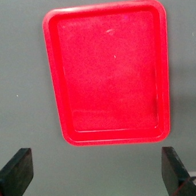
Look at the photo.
Should the TCP slide left or right to align with the red tray seen at [55, 81]?
Answer: Left.
How far in front of the end effector tip, along its axis, is the red tray seen at [55, 81]? Say it as you would aloud.
Answer: Three hundred sixty-five millimetres.
